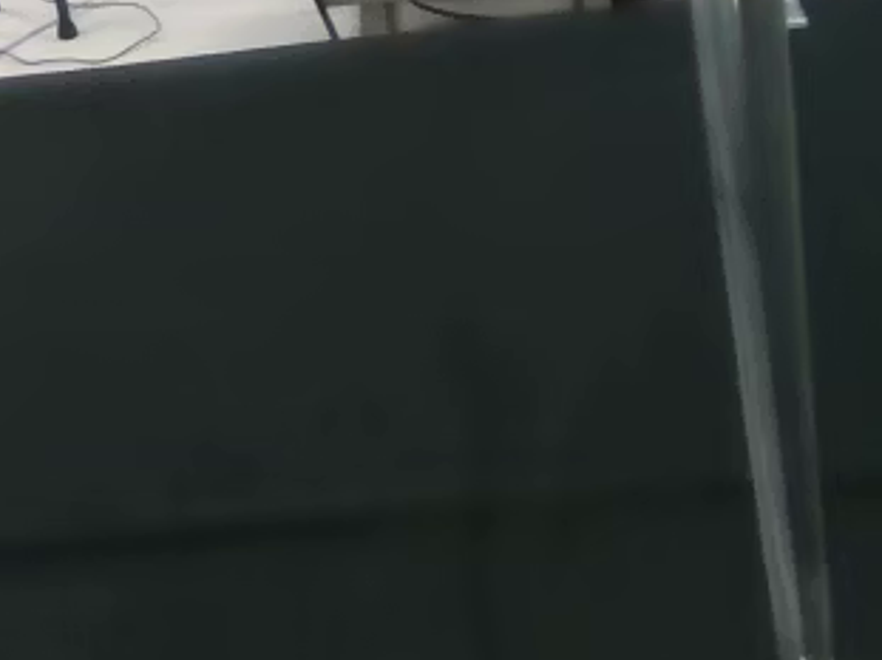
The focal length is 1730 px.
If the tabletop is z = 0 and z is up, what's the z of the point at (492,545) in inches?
roughly 0 inches
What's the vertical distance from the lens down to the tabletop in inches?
roughly 15 inches
